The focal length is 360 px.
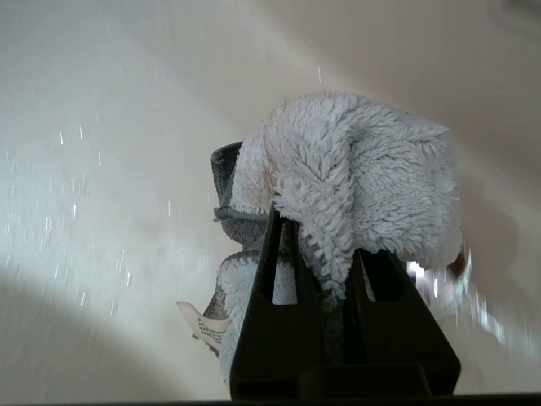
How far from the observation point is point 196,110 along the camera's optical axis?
0.871ft

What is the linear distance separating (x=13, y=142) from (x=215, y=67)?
0.147m

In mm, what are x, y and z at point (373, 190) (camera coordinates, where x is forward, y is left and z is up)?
(101, -29, 3)

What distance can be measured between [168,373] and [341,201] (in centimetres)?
18.6

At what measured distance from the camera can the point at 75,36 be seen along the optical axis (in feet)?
0.853

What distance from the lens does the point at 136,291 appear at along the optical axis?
0.243 m

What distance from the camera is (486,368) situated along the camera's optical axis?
0.187 meters

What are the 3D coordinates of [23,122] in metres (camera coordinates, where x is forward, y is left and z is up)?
(0.256, 0.168, 0.055)

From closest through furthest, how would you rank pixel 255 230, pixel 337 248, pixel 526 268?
1. pixel 337 248
2. pixel 255 230
3. pixel 526 268

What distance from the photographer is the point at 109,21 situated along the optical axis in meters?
0.264

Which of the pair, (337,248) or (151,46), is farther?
(151,46)

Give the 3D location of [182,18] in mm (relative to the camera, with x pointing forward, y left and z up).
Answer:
(267, 64, 134)

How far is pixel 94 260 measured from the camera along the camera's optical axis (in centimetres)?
24.9

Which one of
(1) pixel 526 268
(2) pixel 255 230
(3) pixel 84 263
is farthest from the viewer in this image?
(3) pixel 84 263

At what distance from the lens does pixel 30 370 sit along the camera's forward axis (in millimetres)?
225

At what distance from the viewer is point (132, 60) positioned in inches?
10.55

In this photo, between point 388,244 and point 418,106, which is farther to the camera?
point 418,106

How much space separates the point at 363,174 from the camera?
0.102 meters

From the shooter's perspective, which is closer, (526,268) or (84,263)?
(526,268)

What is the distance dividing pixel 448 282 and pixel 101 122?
9.92 inches

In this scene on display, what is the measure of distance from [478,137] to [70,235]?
264 millimetres

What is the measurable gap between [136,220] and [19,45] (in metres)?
0.140

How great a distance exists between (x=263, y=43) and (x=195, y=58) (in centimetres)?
5.1
